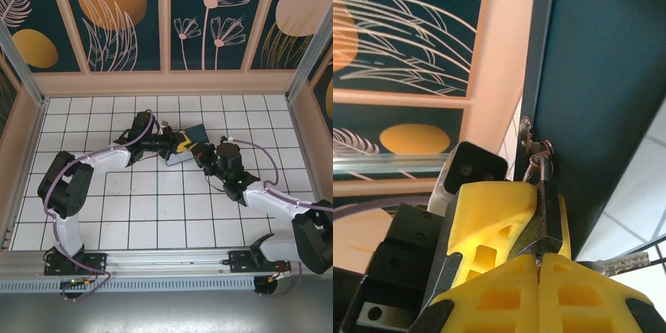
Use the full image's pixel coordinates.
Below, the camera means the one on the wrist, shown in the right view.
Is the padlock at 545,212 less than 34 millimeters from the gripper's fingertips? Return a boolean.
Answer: True
